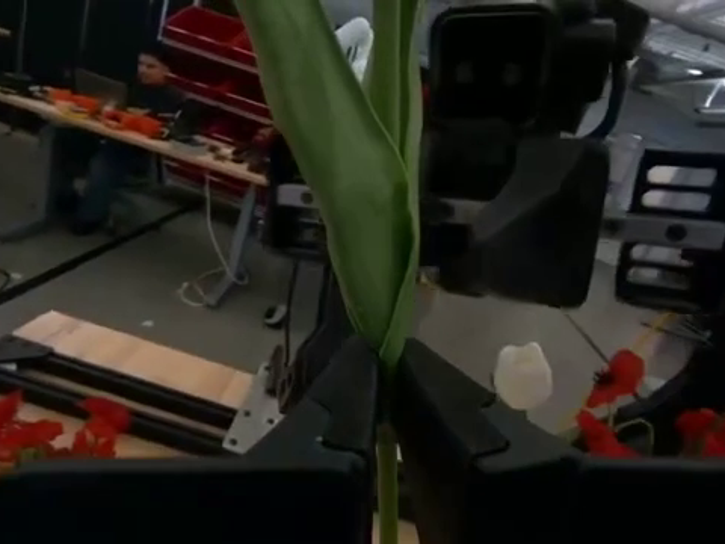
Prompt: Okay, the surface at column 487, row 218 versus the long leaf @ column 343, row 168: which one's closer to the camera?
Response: the long leaf @ column 343, row 168

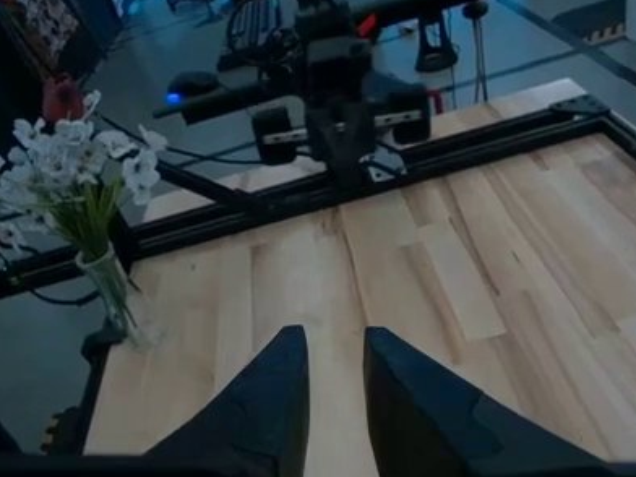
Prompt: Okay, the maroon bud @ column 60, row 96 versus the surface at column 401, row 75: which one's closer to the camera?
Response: the maroon bud @ column 60, row 96

